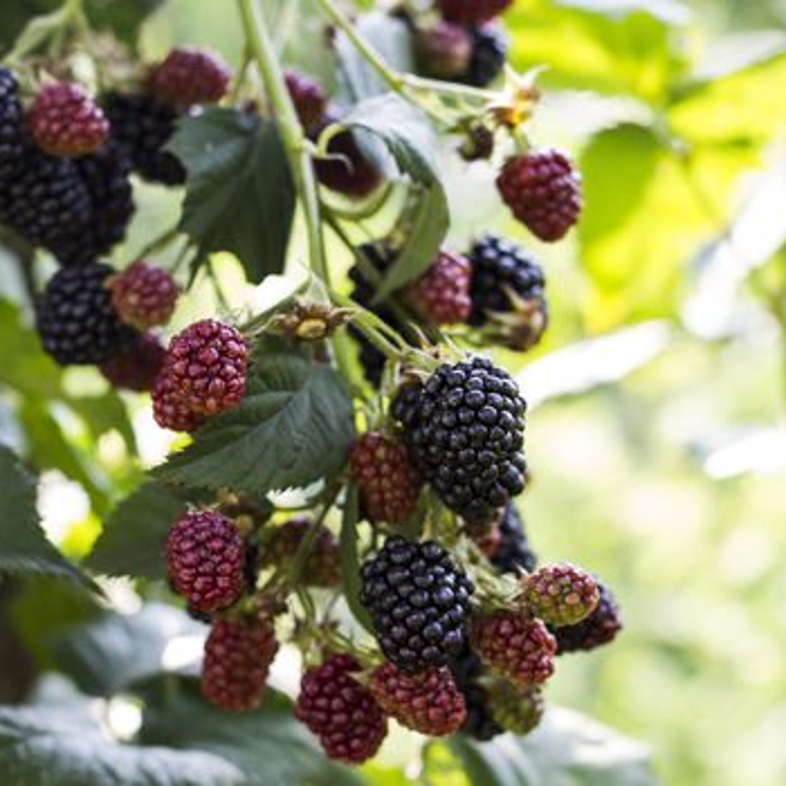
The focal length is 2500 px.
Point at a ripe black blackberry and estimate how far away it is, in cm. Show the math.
Pixel: (468, 436)
Edge pixels: (448, 364), (490, 519)
Span in pixels = √((490 − 448)² + (519 − 364)²) = 161 px
Real span ≈ 2.5 cm
Distance = focal length × real span ÷ span in pixels = 2500 × 2.5 ÷ 161 = 38.8 cm
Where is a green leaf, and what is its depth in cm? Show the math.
Pixel: (421, 169)
Edge pixels: (391, 95), (418, 277)
Span in pixels = √((418 − 391)² + (277 − 95)²) = 184 px
Real span ≈ 3.1 cm
Distance = focal length × real span ÷ span in pixels = 2500 × 3.1 ÷ 184 = 42.1 cm
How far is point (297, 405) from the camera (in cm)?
39.5
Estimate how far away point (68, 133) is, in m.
0.436
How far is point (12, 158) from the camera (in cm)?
44.8
